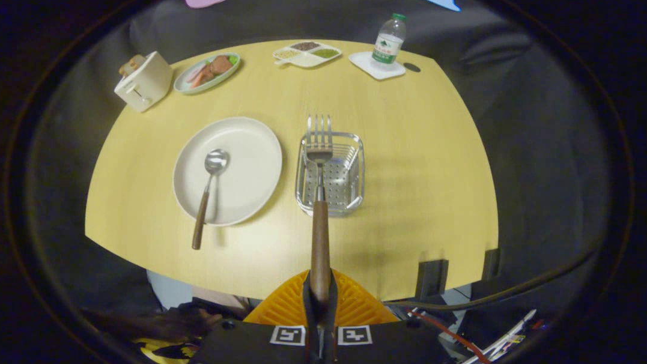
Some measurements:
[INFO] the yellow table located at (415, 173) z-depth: 12.9 inches
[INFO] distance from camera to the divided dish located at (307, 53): 17.4 inches
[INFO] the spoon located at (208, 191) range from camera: 10.9 inches
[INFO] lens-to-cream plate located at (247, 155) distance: 12.7 inches
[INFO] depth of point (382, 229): 11.3 inches
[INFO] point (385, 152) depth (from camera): 13.4 inches
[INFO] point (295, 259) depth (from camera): 10.5 inches
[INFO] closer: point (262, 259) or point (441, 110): Point (262, 259)
